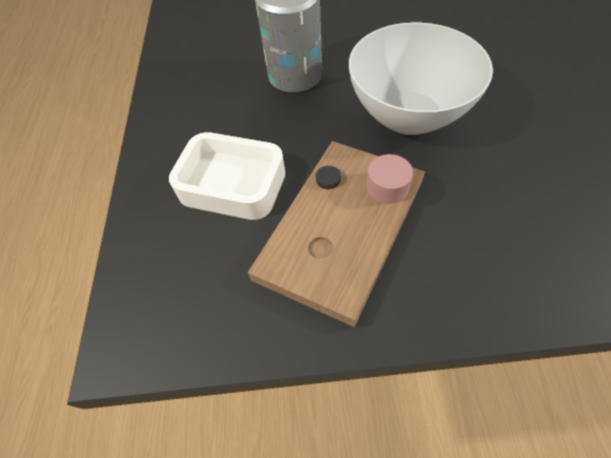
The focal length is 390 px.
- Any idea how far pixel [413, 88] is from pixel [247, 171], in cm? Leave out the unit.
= 24.3
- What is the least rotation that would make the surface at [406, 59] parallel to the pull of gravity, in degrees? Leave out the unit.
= 33
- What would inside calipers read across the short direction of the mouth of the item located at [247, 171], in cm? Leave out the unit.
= 6.8
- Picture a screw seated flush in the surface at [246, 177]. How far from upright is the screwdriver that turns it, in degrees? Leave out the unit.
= 0
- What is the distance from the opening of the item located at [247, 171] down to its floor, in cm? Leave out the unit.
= 2.2
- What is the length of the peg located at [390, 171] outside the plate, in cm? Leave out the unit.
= 2.4
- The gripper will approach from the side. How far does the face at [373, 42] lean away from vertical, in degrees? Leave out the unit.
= 14
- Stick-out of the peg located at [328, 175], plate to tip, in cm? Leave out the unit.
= 0.7
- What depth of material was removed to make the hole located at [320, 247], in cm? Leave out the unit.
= 0.5
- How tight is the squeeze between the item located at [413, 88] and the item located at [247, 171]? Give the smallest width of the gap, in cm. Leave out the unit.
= 10.4
